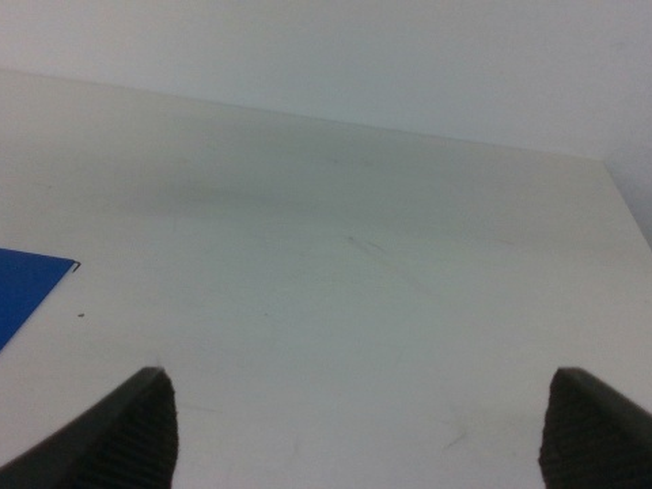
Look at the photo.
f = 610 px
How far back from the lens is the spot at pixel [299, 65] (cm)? 62.6
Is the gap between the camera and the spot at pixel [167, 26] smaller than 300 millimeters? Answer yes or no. no
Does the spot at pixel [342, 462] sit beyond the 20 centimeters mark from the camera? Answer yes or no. yes
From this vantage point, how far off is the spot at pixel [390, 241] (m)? 0.459
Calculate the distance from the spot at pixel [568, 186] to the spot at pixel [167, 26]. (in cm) 42.2
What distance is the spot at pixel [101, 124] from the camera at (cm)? 58.0
